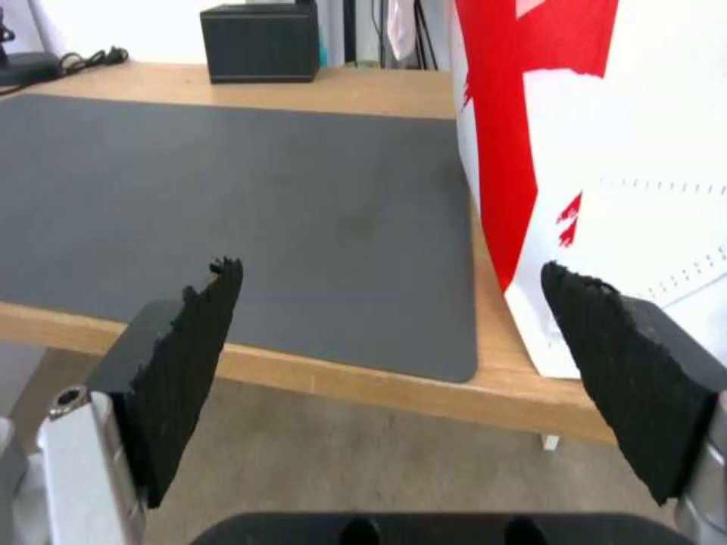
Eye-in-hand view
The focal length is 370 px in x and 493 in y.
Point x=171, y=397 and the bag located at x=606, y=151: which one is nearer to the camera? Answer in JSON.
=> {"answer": "point x=171, y=397"}
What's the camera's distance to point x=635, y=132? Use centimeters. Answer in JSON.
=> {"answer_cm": 18}
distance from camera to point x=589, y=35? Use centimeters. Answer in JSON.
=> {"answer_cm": 17}
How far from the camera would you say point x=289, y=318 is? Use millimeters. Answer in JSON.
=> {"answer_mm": 278}
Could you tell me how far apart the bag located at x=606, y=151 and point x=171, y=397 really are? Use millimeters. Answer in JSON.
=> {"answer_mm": 208}
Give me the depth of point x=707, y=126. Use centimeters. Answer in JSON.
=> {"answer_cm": 17}
